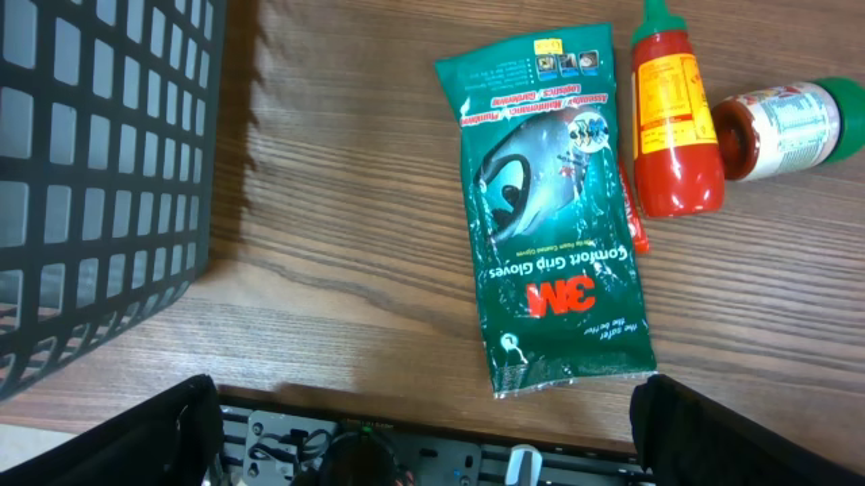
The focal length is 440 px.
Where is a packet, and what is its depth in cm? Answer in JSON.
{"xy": [530, 87], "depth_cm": 33.9}
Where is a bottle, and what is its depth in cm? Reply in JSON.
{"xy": [677, 154], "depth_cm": 32.1}
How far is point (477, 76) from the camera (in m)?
0.34
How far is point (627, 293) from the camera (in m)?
0.36
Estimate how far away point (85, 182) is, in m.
0.21
